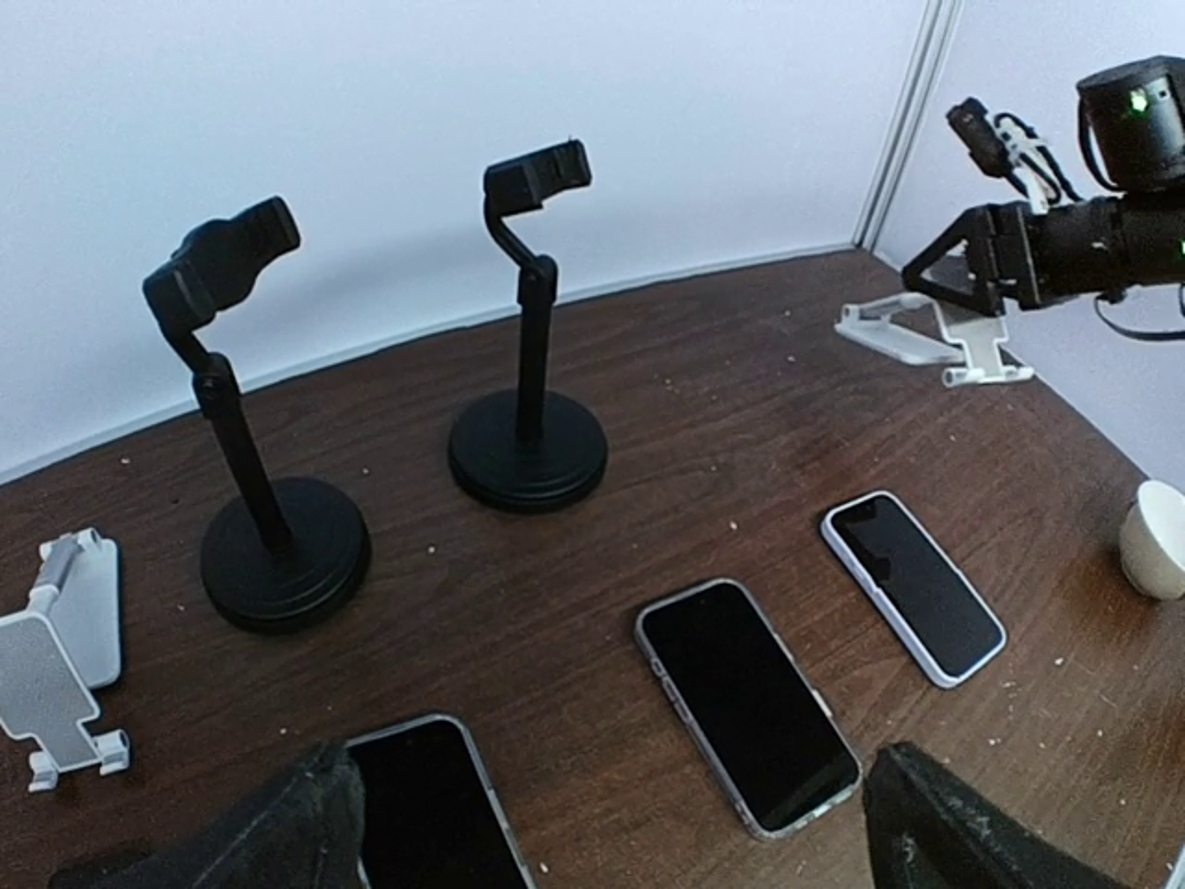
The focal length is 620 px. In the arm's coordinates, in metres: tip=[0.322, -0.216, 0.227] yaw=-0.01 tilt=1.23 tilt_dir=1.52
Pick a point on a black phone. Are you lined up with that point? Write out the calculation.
Black phone: pixel (437, 832)
Spot straight below the gripper: below the picture
Gap right in the picture ~ -0.058 m
Gap up in the picture ~ 0.029 m
Picture right, in the arm's axes = (cos(yaw), sin(yaw)) = (cos(-0.01), sin(-0.01)) = (1.000, -0.010)
Picture up, in the arm's axes = (-sin(yaw), cos(yaw)) = (0.010, 1.000)
Move = gap right * picture right + gap up * picture up = -0.058 * (1.000, -0.010) + 0.029 * (0.010, 1.000) = (-0.058, 0.030) m
Goal = tip + move = (0.322, -0.216) + (-0.058, 0.030) = (0.264, -0.186) m
Length of the move = sqrt((-0.058)**2 + 0.030**2) = 0.065 m
Lined up (within 0.02 m)? 0.065 >= 0.02, so no
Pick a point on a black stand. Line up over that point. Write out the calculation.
Black stand: pixel (528, 449)
Spot straight below the gripper: below the picture
Gap right in the picture ~ -0.037 m
Gap up in the picture ~ 0.280 m
Picture right, in the arm's axes = (cos(yaw), sin(yaw)) = (cos(-0.01), sin(-0.01)) = (1.000, -0.010)
Picture up, in the arm's axes = (-sin(yaw), cos(yaw)) = (0.010, 1.000)
Move = gap right * picture right + gap up * picture up = -0.037 * (1.000, -0.010) + 0.280 * (0.010, 1.000) = (-0.034, 0.280) m
Goal = tip + move = (0.322, -0.216) + (-0.034, 0.280) = (0.288, 0.064) m
Length of the move = sqrt((-0.034)**2 + 0.280**2) = 0.282 m
Lined up before the move (within 0.02 m)? 0.282 >= 0.02, so no
